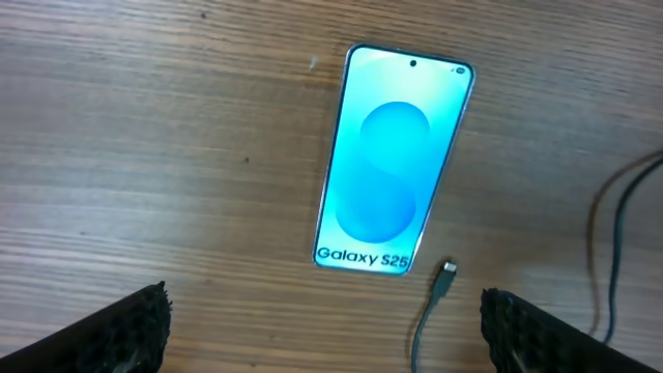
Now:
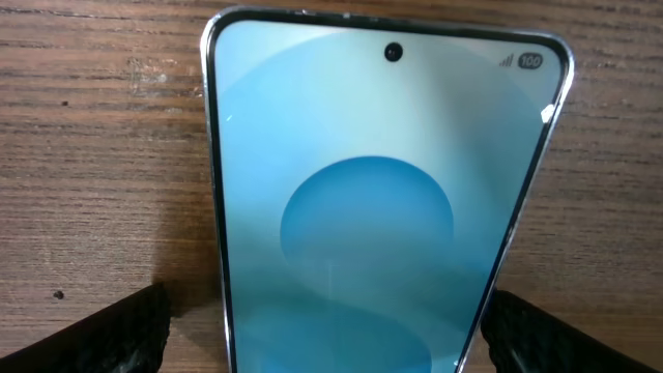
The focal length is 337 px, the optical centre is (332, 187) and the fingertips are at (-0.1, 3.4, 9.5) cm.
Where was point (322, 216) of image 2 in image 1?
[378, 124]
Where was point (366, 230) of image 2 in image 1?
[394, 134]
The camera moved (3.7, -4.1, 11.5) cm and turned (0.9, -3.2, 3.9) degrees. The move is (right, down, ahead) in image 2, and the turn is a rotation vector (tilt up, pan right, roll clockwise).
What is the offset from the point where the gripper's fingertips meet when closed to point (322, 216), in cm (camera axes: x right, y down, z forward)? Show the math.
Match in image 1: (378, 124)
Lens distortion: small
Corrected for the turn = (378, 124) rotated by (-0.9, 3.2, -3.9) degrees = (393, 125)
Parallax in y = 125 - 216 = -91 px
Pixels from centre = 125 - 187 = -62 px
Depth = (focal length × move down - pixels from centre × move ahead) / parallax = (337 × (-4.1) - (-62) × 11.5) / (-91) = (-1381.7 - (-713)) / (-91) = -668.7 / (-91) = 7.3 cm
Right of the camera = (x - centre x) × depth / focal length = (322 - 332) × 7.3 / 337 = -0.2 cm
Down from the camera = (y - centre y) × depth / focal length = (216 - 187) × 7.3 / 337 = 0.6 cm
Offset = (right, down, depth) - fingertips = (-0.2, 0.6, 7.3) - (-0.1, 3.4, 9.5) = (-0.1, -2.8, -2.2) cm
Between the fingers? no
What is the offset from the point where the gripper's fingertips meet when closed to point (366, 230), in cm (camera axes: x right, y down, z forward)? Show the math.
Match in image 1: (394, 134)
Lens distortion: small
Corrected for the turn = (394, 134) rotated by (-0.9, 3.2, -3.9) degrees = (410, 134)
Parallax in y = 134 - 230 = -96 px
Pixels from centre = 134 - 187 = -53 px
Depth = (focal length × move down - pixels from centre × move ahead) / parallax = (337 × (-4.1) - (-53) × 11.5) / (-96) = (-1381.7 - (-609.5)) / (-96) = -772.2 / (-96) = 8.0 cm
Right of the camera = (x - centre x) × depth / focal length = (366 - 332) × 8.0 / 337 = 0.8 cm
Down from the camera = (y - centre y) × depth / focal length = (230 - 187) × 8.0 / 337 = 1.0 cm
Offset = (right, down, depth) - fingertips = (0.8, 1.0, 8.0) - (-0.1, 3.4, 9.5) = (0.9, -2.4, -1.5) cm
Between the fingers? no
